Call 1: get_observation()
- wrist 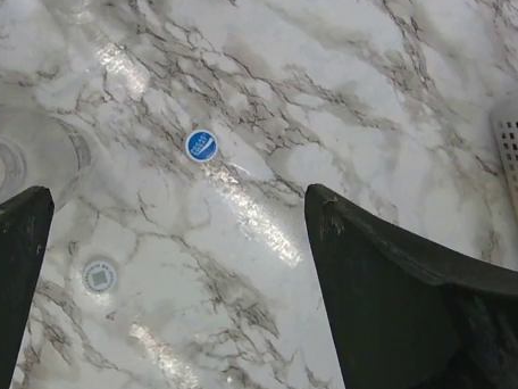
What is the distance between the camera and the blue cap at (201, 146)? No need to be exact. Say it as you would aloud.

Forty centimetres.

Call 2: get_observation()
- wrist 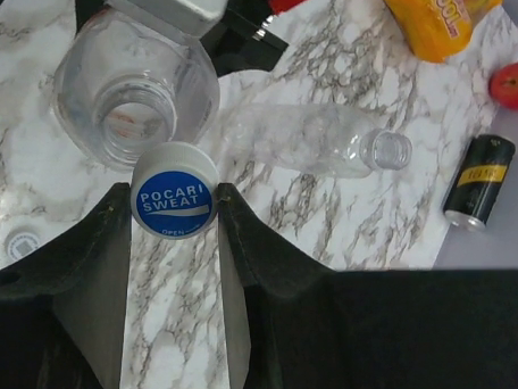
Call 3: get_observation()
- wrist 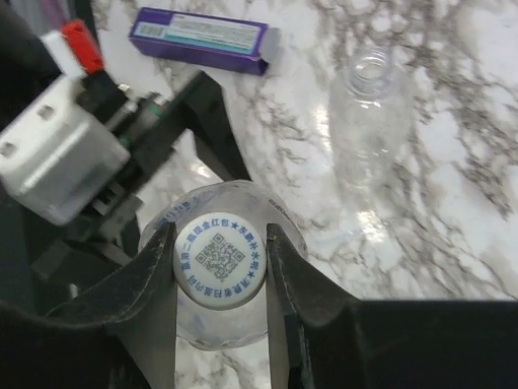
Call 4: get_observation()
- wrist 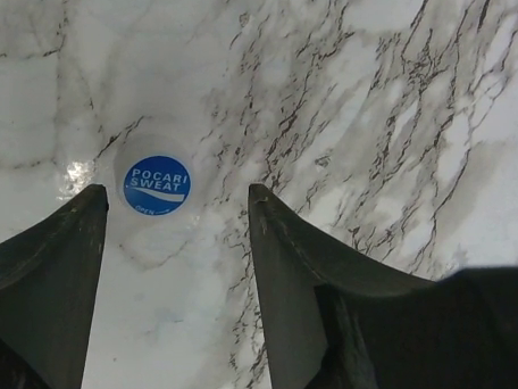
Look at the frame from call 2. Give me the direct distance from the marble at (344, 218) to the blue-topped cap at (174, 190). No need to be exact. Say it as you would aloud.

Fifty-one centimetres.

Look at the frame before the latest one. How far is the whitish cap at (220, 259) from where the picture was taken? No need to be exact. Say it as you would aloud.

Eleven centimetres.

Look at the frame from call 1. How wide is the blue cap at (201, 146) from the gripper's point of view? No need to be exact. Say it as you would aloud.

Three centimetres.

